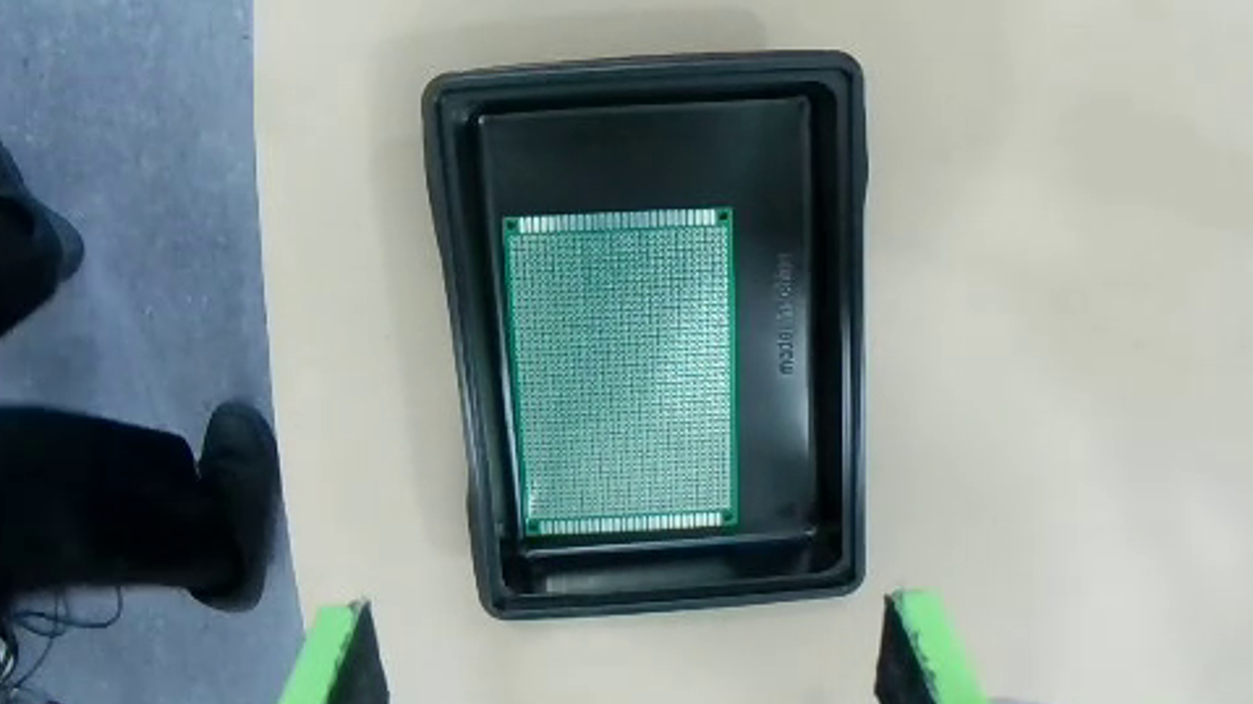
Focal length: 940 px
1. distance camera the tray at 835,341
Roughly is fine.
12 inches or so.
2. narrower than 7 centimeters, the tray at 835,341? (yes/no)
no
